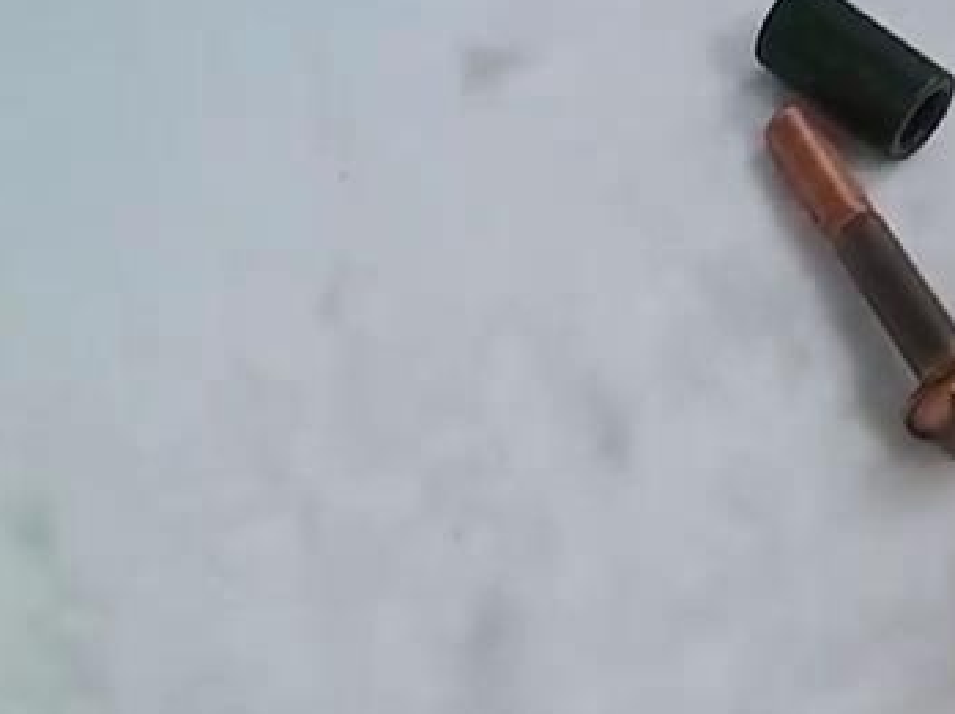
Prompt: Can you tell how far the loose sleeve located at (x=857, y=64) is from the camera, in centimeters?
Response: 23.9

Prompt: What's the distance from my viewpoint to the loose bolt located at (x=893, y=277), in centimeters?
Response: 22.1

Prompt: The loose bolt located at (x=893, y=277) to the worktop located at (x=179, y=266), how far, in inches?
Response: 5.3

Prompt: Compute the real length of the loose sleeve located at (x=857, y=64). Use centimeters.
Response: 4.1

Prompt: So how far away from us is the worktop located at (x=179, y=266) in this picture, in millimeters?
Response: 235

